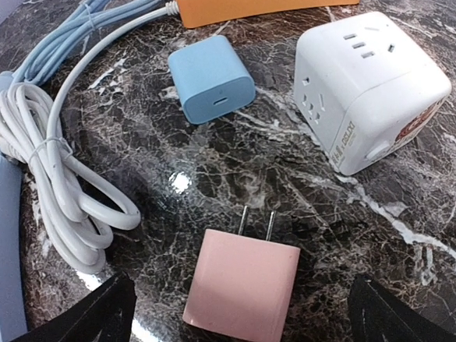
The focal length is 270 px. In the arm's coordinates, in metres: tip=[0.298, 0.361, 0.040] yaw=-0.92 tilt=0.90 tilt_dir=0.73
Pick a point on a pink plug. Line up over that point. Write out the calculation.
Pink plug: pixel (242, 287)
Spot straight below the gripper: (243, 291)
Offset right in the picture ≈ -0.001 m
Offset up in the picture ≈ 0.002 m
Picture right, in the arm's axes = (cos(yaw), sin(yaw)) = (cos(-0.92), sin(-0.92)) = (0.606, -0.796)
Picture up, in the arm's axes = (-sin(yaw), cos(yaw)) = (0.796, 0.606)
Move = offset right · picture right + offset up · picture up = -0.001 · (0.606, -0.796) + 0.002 · (0.796, 0.606) = (0.001, 0.002) m
New position = tip + move = (0.298, 0.361) + (0.001, 0.002) = (0.299, 0.363) m
Length of the move = √(0.001² + 0.002²) = 0.002 m
Lined up before moving (within 0.02 m)? 0.002 < 0.02, so yes
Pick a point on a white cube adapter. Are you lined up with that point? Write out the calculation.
White cube adapter: pixel (369, 88)
Spot straight below the gripper: (243, 291)
Offset right in the picture ≈ 0.052 m
Offset up in the picture ≈ 0.070 m
Picture right, in the arm's axes = (cos(yaw), sin(yaw)) = (cos(-0.92), sin(-0.92)) = (0.606, -0.796)
Picture up, in the arm's axes = (-sin(yaw), cos(yaw)) = (0.796, 0.606)
Move = offset right · picture right + offset up · picture up = 0.052 · (0.606, -0.796) + 0.070 · (0.796, 0.606) = (0.087, 0.001) m
New position = tip + move = (0.298, 0.361) + (0.087, 0.001) = (0.385, 0.362) m
Length of the move = √(0.087² + 0.001²) = 0.087 m
Lined up (within 0.02 m)? 0.087 ≥ 0.02, so no
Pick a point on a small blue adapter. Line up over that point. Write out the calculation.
Small blue adapter: pixel (213, 82)
Spot straight below the gripper: (243, 291)
Offset right in the picture ≈ -0.015 m
Offset up in the picture ≈ 0.102 m
Picture right, in the arm's axes = (cos(yaw), sin(yaw)) = (cos(-0.92), sin(-0.92)) = (0.606, -0.796)
Picture up, in the arm's axes = (-sin(yaw), cos(yaw)) = (0.796, 0.606)
Move = offset right · picture right + offset up · picture up = -0.015 · (0.606, -0.796) + 0.102 · (0.796, 0.606) = (0.072, 0.074) m
New position = tip + move = (0.298, 0.361) + (0.072, 0.074) = (0.370, 0.435) m
Length of the move = √(0.072² + 0.074²) = 0.103 m
Lined up before moving (within 0.02 m)? 0.103 ≥ 0.02, so no
